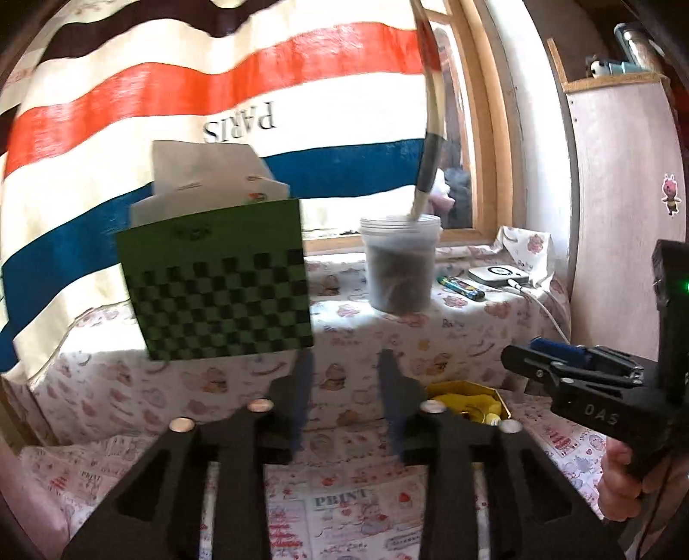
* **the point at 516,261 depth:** 384 millimeters.
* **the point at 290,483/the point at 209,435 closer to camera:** The point at 209,435.
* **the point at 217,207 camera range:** 186 millimeters.
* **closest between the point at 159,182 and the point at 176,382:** The point at 159,182.
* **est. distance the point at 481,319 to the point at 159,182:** 388 millimeters.
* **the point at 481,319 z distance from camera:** 288 millimeters.
